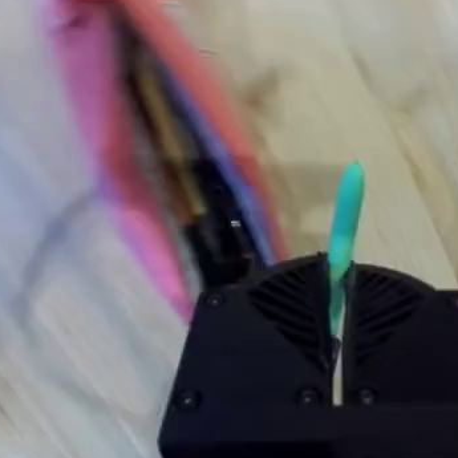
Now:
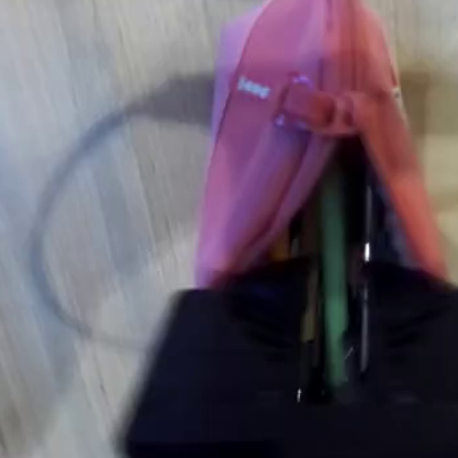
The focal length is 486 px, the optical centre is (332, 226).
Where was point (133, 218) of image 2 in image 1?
[35, 179]
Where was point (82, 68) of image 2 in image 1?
out of view
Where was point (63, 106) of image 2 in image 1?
out of view
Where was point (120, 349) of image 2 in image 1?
[66, 293]
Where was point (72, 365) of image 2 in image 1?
[32, 321]
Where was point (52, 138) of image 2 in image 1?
out of view
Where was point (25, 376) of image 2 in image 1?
out of view
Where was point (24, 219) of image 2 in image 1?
out of view
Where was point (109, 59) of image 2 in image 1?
out of view
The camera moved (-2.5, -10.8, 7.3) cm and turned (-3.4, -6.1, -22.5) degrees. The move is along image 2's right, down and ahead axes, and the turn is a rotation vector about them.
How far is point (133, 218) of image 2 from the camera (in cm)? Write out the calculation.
Same point in image 1: (35, 179)
Lens distortion: small
Corrected for the turn = (35, 179) rotated by (3.4, 6.1, 22.5) degrees = (141, 57)
Shift in y = 57 - 218 = -161 px
Pixels from centre = 57 - 226 = -169 px
Depth = (focal length * move down - pixels from centre * move ahead) / shift = (486 * (-10.8) - (-169) * 7.3) / (-161) = (-5248.8 - (-1233.7)) / (-161) = -4015.1 / (-161) = 24.9 cm
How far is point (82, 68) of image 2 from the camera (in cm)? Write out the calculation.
Same point in image 1: out of view, so can't triangulate
Depth by eye ~ 22.8 cm
